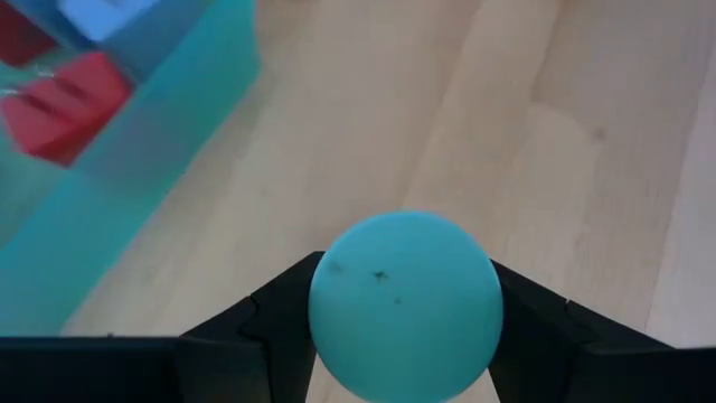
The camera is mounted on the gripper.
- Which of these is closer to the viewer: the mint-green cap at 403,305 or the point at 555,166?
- the mint-green cap at 403,305
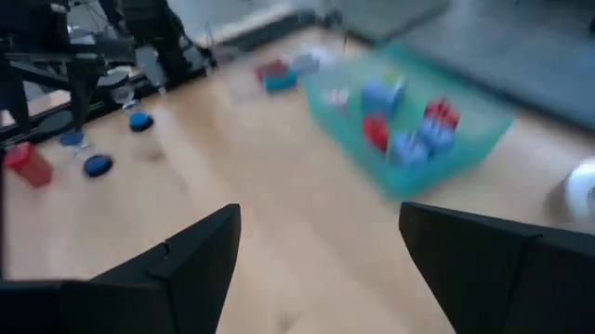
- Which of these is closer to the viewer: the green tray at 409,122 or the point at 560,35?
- the green tray at 409,122
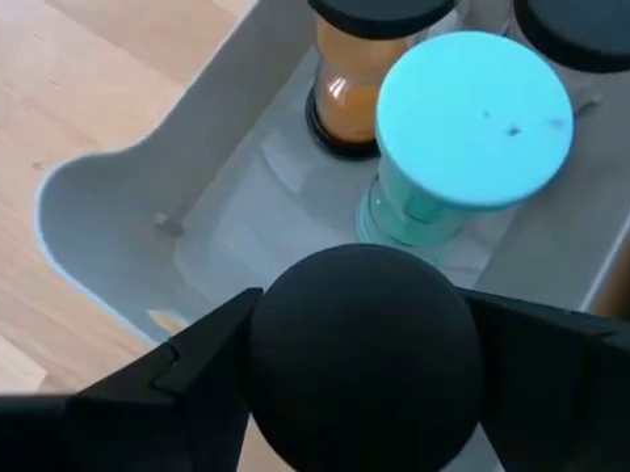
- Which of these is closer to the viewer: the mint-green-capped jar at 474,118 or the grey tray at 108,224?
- the mint-green-capped jar
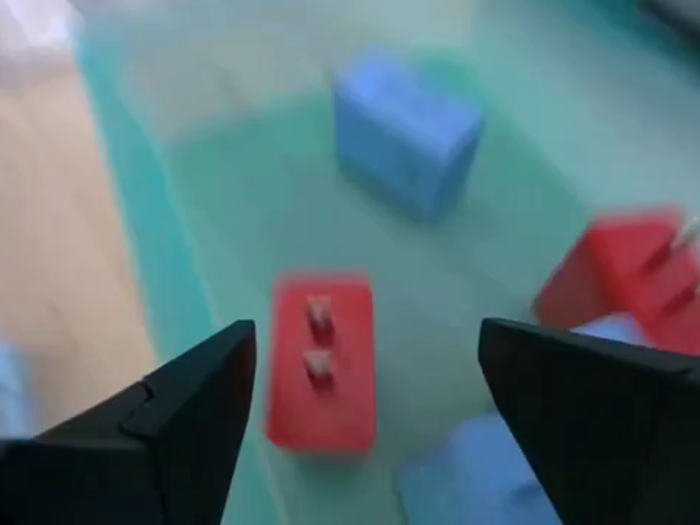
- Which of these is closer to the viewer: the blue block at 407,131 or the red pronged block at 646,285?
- the red pronged block
